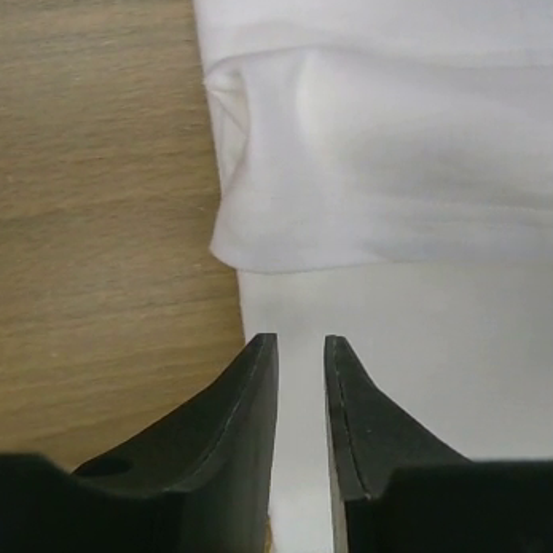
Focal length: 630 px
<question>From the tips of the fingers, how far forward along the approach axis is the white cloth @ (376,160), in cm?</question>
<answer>3.8 centimeters</answer>
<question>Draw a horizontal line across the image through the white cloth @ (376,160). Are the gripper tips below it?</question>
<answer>yes</answer>
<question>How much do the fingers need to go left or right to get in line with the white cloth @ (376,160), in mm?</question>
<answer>right: 19 millimeters</answer>
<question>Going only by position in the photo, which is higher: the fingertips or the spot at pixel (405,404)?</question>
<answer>the fingertips</answer>
